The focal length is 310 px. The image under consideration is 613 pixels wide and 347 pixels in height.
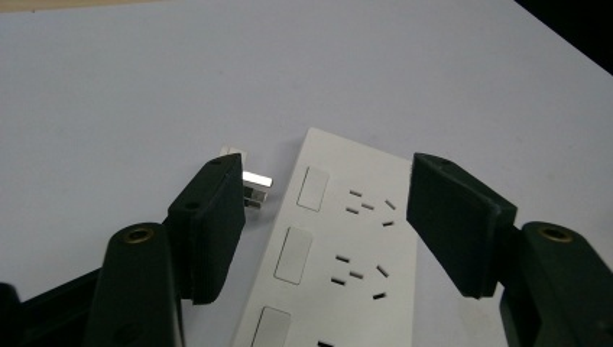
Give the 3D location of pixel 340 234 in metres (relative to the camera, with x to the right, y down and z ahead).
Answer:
(0.019, 0.035, 0.179)

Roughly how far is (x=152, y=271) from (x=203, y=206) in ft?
0.063

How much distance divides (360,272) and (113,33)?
26.7cm

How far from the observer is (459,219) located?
0.084 m

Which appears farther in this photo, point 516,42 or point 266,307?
point 516,42

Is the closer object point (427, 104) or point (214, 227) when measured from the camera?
point (214, 227)

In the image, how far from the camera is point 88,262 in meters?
0.168

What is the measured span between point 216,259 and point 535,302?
0.231 feet

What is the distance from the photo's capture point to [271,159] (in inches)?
8.93

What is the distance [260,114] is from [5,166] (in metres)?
0.161

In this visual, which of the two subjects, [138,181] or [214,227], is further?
[138,181]

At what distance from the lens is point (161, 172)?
204 millimetres

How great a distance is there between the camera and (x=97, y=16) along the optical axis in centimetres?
26.3

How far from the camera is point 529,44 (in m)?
0.413

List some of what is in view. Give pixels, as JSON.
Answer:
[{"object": "small white plug adapter", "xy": [246, 180]}]

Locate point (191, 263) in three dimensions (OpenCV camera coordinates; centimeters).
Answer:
(-2.8, 2.2, 7.5)

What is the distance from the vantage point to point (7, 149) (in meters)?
0.190

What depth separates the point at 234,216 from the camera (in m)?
0.094
